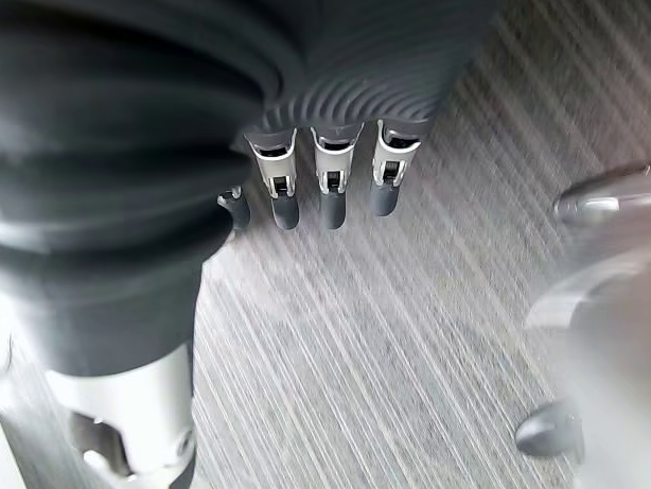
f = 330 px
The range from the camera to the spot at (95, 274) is 4.5 cm.
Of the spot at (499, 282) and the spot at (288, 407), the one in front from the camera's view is the spot at (499, 282).
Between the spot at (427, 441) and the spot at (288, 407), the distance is 30.8 cm.
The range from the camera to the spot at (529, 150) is 54.8 cm.
